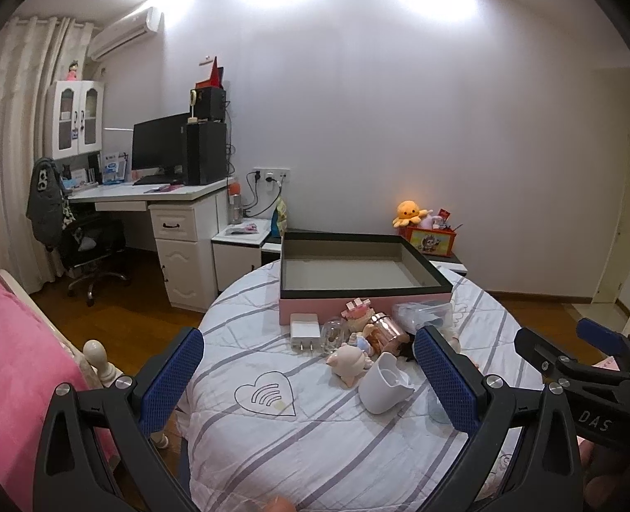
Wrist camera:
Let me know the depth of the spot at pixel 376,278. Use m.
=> about 0.50 meters
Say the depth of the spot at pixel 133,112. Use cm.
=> about 145 centimeters
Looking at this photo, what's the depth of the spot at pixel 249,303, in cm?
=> about 40 centimeters
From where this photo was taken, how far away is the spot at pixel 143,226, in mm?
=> about 1843 millimeters
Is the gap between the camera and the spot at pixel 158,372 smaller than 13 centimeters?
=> yep
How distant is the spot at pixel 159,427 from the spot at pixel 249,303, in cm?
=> about 35 centimeters
